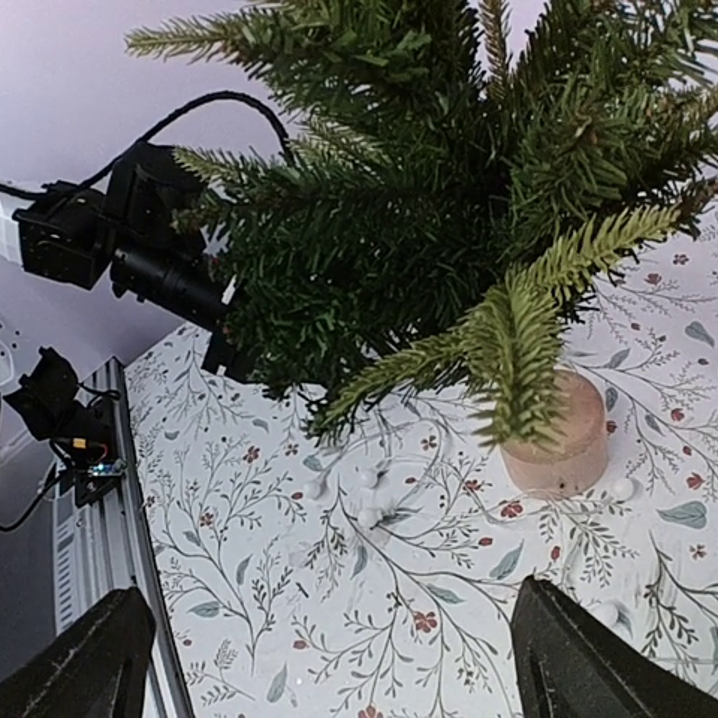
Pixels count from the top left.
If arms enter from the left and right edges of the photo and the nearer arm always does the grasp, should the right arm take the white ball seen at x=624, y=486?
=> Yes
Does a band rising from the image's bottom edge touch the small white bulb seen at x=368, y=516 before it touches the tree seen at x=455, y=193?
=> Yes
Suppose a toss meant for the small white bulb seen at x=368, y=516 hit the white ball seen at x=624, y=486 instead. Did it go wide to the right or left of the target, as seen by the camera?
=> Right
